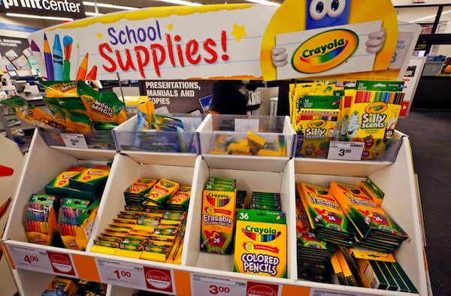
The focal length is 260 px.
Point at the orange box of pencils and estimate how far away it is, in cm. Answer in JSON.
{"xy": [218, 218], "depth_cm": 76.7}
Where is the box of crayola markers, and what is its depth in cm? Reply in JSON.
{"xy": [374, 115], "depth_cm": 64.0}
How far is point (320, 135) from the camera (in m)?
0.681
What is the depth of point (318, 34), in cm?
57.3
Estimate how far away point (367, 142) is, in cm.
65.8
